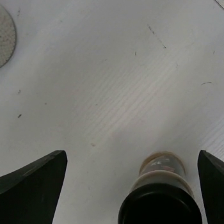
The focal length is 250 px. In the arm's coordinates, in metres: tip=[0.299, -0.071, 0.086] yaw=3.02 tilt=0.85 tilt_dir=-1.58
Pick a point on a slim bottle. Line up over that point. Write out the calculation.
Slim bottle: pixel (160, 221)
Spot straight below the gripper: (145, 145)
Error right in the image: about 0.019 m
Error up in the image: about -0.024 m
Image right, in the arm's axes = (cos(yaw), sin(yaw)) = (cos(3.02), sin(3.02)) = (-0.993, 0.121)
Image up, in the arm's axes = (-sin(yaw), cos(yaw)) = (-0.121, -0.993)
Move = error right * image right + error up * image up = 0.019 * (-0.993, 0.121) + (-0.024) * (-0.121, -0.993) = (-0.016, 0.026) m
New position = tip + move = (0.299, -0.071) + (-0.016, 0.026) = (0.283, -0.045) m
Distance to move = sqrt((-0.016)^2 + 0.026^2) = 0.031 m
Lined up already (within 0.02 m)? 0.031 >= 0.02, so no
